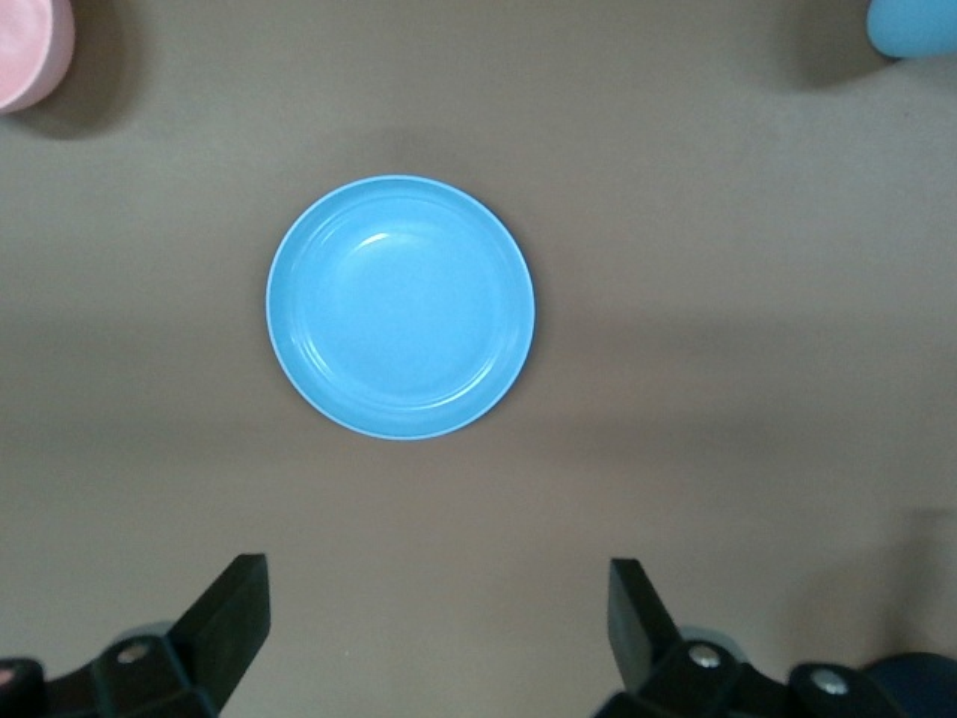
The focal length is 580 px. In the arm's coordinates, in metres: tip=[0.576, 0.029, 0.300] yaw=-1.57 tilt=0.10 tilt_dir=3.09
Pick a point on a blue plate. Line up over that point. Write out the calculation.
Blue plate: pixel (401, 305)
Spot straight below the gripper: (466, 355)
Error right in the picture ≈ -0.050 m
Error up in the picture ≈ 0.039 m
Picture right, in the arm's axes = (cos(yaw), sin(yaw)) = (cos(-1.57), sin(-1.57)) = (0.001, -1.000)
Picture up, in the arm's axes = (-sin(yaw), cos(yaw)) = (1.000, 0.001)
Move = error right * picture right + error up * picture up = -0.050 * (0.001, -1.000) + 0.039 * (1.000, 0.001) = (0.039, 0.050) m
New position = tip + move = (0.576, 0.029) + (0.039, 0.050) = (0.615, 0.079) m
Length of the move = sqrt(0.039^2 + 0.050^2) = 0.063 m
Lined up before the move (within 0.02 m)? 0.063 >= 0.02, so no
